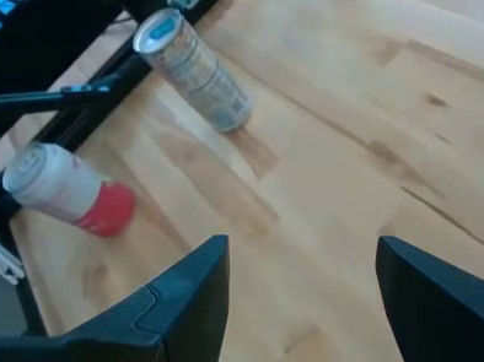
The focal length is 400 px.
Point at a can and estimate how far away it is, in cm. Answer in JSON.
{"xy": [170, 44], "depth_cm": 34.7}
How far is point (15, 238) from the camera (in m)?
0.548
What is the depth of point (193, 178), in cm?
45.0
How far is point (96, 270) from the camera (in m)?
0.455
